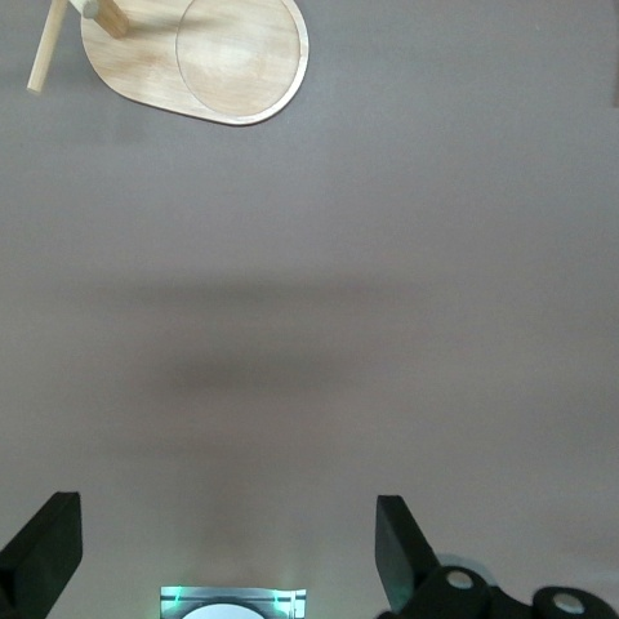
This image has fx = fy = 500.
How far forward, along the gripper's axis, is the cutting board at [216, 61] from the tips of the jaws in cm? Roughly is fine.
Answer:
34
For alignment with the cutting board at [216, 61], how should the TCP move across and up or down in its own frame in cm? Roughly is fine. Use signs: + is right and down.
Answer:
(-3, -28)
